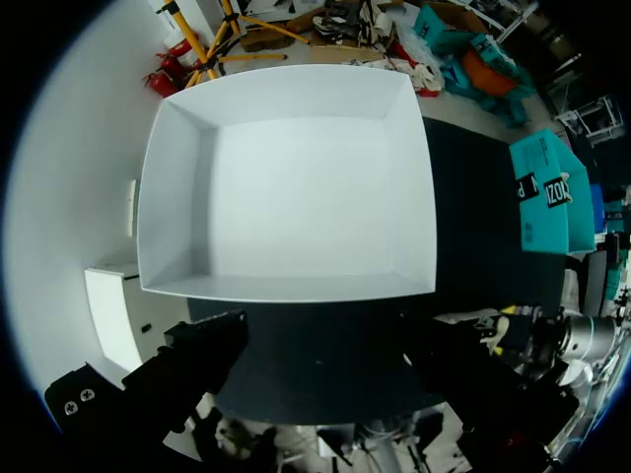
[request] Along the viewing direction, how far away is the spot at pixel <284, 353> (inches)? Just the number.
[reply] 13.6
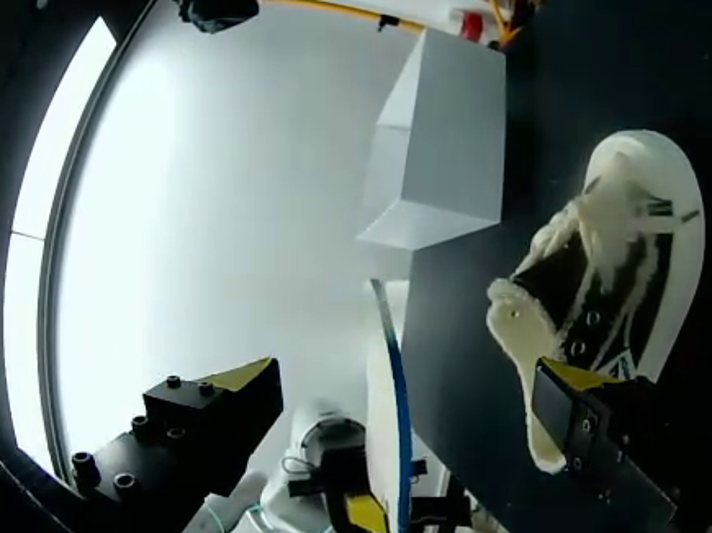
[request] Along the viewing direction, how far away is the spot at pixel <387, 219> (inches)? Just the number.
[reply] 20.4
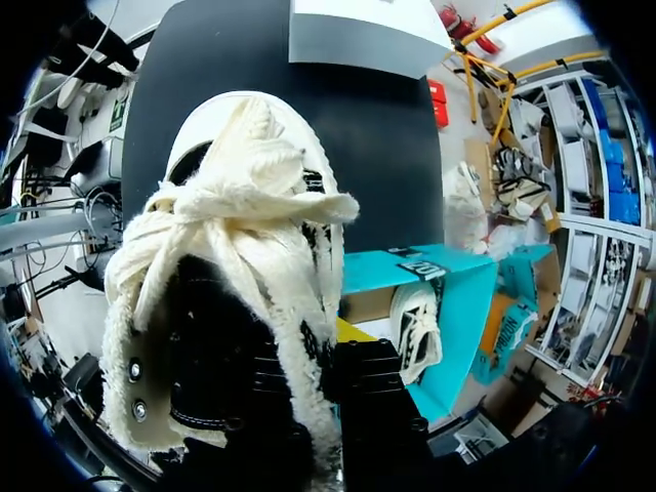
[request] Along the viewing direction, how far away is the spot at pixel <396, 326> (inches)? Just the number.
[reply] 16.1
